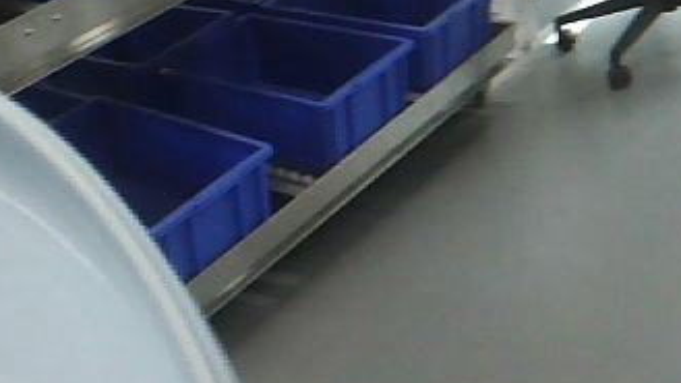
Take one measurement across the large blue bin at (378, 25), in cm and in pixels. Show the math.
Physical size ≈ 50.1 cm
Opposite edges: (291, 17), (487, 35)
Size in pixels = √((487 − 291)² + (35 − 17)²) = 197 px
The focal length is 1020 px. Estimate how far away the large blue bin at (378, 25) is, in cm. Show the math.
Depth = focal length × physical size / size in pixels = 1020 × 50.1 / 197 = 259.4 cm
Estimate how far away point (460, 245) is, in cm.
223.2
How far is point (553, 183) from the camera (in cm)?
236.9
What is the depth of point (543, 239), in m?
2.17
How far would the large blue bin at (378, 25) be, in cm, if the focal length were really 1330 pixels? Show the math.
Depth = focal length × physical size / size in pixels = 1330 × 50.1 / 197 = 338.2 cm
